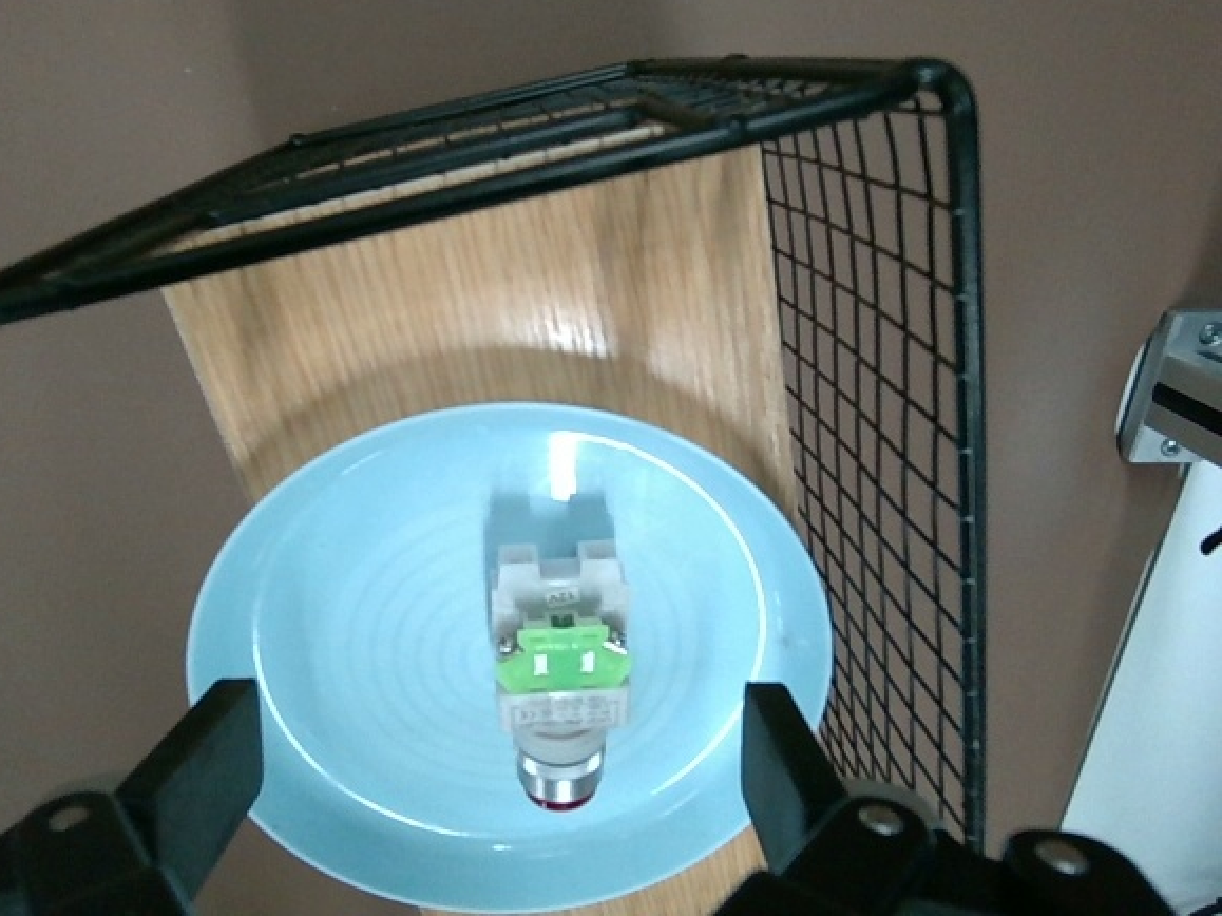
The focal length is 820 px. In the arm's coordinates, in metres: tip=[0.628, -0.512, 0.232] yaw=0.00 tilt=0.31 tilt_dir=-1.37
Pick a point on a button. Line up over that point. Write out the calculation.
Button: pixel (558, 655)
Spot straight below the gripper: (499, 556)
Offset right in the picture ≈ 0.014 m
Offset up in the picture ≈ -0.021 m
Picture right, in the arm's axes = (cos(yaw), sin(yaw)) = (cos(0.00), sin(0.00)) = (1.000, 0.000)
Picture up, in the arm's axes = (-sin(yaw), cos(yaw)) = (0.000, 1.000)
Move = offset right * picture right + offset up * picture up = 0.014 * (1.000, 0.000) + (-0.021) * (0.000, 1.000) = (0.014, -0.021) m
New position = tip + move = (0.628, -0.512) + (0.014, -0.021) = (0.642, -0.533) m
Distance to move = sqrt(0.014^2 + (-0.021)^2) = 0.025 m
Lined up before the move (within 0.02 m)? 0.025 >= 0.02, so no
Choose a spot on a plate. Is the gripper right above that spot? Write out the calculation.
Plate: pixel (338, 642)
Spot straight below the gripper: (499, 556)
Offset right in the picture ≈ -0.050 m
Offset up in the picture ≈ -0.036 m
Picture right, in the arm's axes = (cos(yaw), sin(yaw)) = (cos(0.00), sin(0.00)) = (1.000, 0.000)
Picture up, in the arm's axes = (-sin(yaw), cos(yaw)) = (0.000, 1.000)
Move = offset right * picture right + offset up * picture up = -0.050 * (1.000, 0.000) + (-0.036) * (0.000, 1.000) = (-0.050, -0.036) m
New position = tip + move = (0.628, -0.512) + (-0.050, -0.036) = (0.578, -0.548) m
Distance to move = sqrt((-0.050)^2 + (-0.036)^2) = 0.062 m
Lined up (within 0.02 m)? 0.062 >= 0.02, so no
